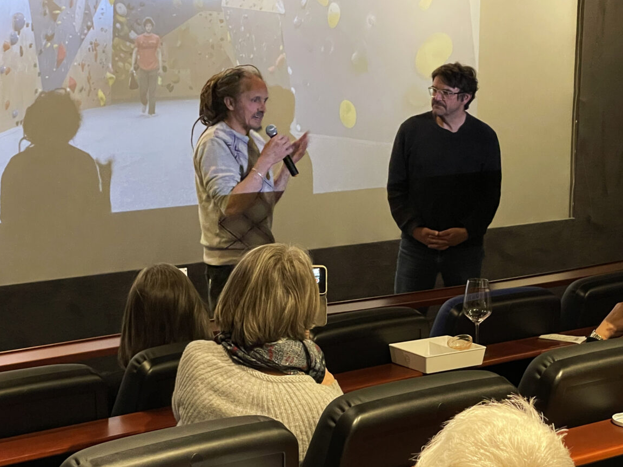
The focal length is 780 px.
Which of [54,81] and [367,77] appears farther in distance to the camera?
[367,77]

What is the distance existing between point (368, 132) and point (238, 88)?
80cm

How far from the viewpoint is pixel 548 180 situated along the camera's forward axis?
188 inches

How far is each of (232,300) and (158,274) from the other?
79 centimetres

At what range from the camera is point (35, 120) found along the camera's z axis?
3.16 metres

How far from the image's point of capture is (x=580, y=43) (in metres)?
4.74

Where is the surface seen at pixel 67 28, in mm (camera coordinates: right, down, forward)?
(-998, -838, 3200)

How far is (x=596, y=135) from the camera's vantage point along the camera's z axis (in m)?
4.87

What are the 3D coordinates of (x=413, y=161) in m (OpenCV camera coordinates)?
(0.56, -0.39, 4.26)

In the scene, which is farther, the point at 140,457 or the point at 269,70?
the point at 269,70

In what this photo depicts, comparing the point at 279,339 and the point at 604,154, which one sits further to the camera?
the point at 604,154

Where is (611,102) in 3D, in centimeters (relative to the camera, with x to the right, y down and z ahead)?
(190, -83, 489)

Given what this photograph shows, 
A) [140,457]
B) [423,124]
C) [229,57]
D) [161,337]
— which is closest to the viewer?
[140,457]

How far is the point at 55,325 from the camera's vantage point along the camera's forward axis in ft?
10.9

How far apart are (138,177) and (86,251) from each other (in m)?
0.39

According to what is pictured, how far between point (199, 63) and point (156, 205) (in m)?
0.66

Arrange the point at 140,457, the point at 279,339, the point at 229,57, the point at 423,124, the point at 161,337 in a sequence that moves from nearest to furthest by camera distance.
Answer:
the point at 140,457, the point at 279,339, the point at 161,337, the point at 229,57, the point at 423,124

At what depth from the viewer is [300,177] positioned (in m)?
3.91

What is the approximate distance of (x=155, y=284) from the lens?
2785mm

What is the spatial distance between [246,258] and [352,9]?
7.23 ft

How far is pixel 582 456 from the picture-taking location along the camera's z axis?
1.65 metres

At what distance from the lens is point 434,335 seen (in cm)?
347

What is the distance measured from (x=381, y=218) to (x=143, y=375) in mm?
2101
